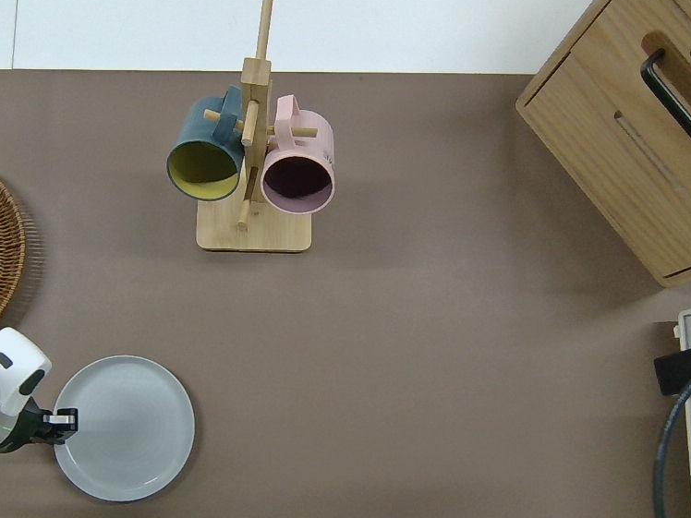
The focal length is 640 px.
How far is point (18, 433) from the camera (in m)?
0.680
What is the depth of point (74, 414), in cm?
74.9
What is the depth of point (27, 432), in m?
0.692
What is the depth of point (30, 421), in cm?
69.4
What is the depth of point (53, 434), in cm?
78.5
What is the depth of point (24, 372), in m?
0.643
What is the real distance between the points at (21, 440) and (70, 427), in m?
0.062
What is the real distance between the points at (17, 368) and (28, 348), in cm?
2.4
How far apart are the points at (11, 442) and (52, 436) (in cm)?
10.3
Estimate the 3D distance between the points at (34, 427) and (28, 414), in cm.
2.4
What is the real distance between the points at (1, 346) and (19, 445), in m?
0.116
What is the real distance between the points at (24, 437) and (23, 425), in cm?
1.7
